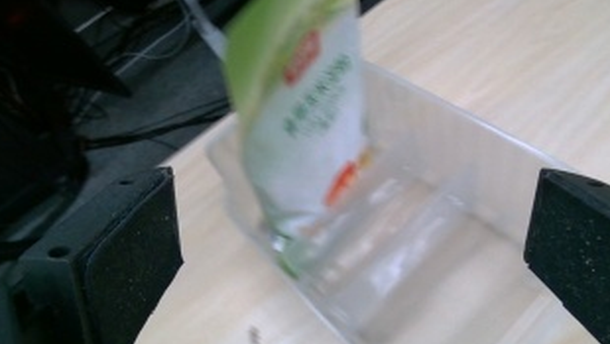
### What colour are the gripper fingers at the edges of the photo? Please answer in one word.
Black

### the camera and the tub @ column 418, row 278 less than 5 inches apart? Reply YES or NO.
NO.

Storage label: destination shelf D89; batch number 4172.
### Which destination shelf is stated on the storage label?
Shelf D89

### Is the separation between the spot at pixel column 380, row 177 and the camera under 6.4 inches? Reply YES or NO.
NO.

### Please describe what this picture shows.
A green and white packet stands in a clear plastic container on a light wooden surface, with two black gripper fingers at the sides and dark cables in the background.

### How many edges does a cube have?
Twelve edges

